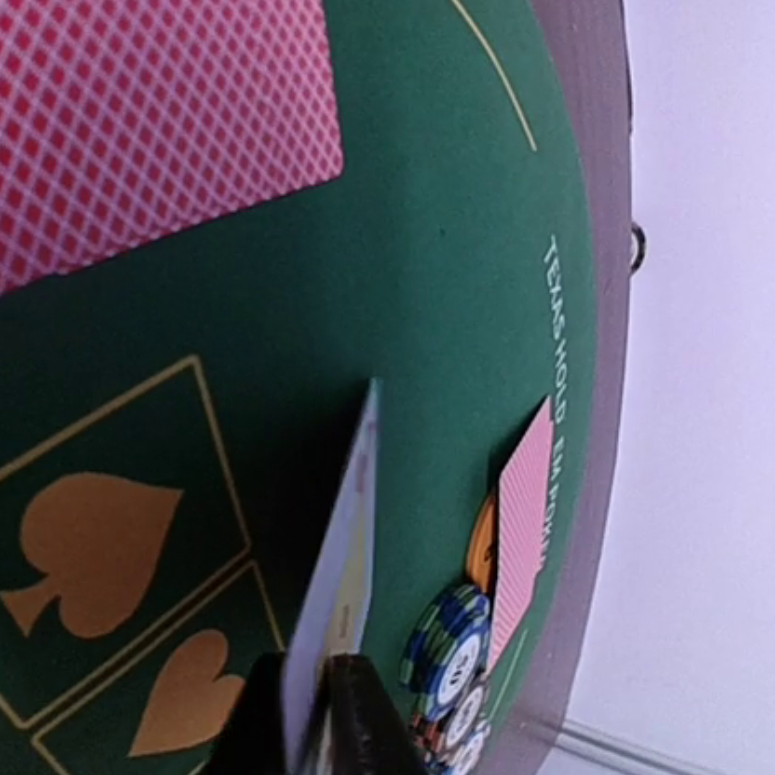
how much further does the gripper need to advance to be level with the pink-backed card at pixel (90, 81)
The forward distance from the fingertips along the approach axis to the pink-backed card at pixel (90, 81) is 0.021 meters.
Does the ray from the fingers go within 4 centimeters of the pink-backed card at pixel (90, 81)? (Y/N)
N.
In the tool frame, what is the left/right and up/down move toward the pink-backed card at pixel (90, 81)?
The alignment correction needed for the pink-backed card at pixel (90, 81) in the end effector's frame is 0.030 meters to the left and 0.089 meters up.
